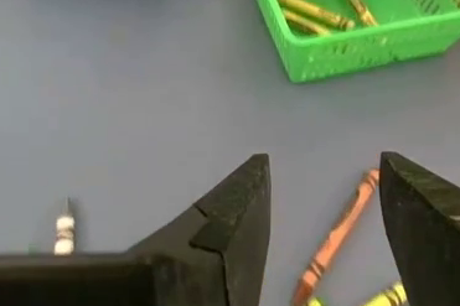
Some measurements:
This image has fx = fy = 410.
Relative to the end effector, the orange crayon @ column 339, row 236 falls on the right.
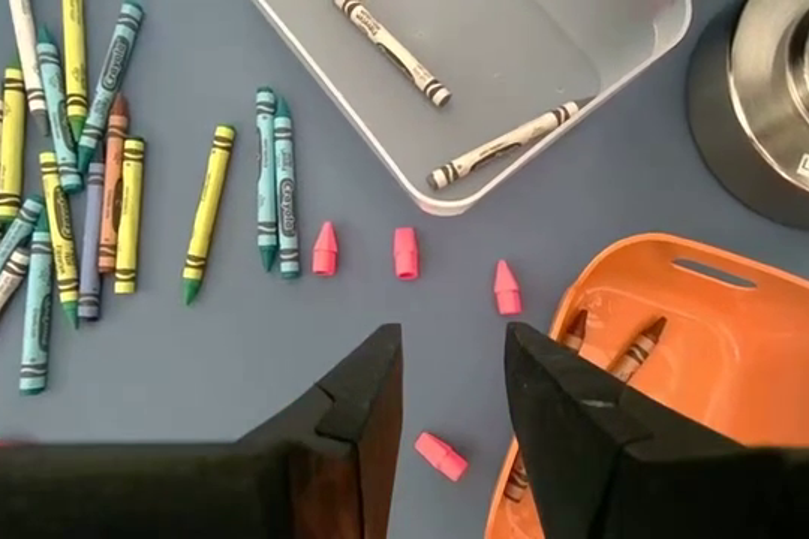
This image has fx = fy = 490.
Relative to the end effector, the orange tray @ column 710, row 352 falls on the right.
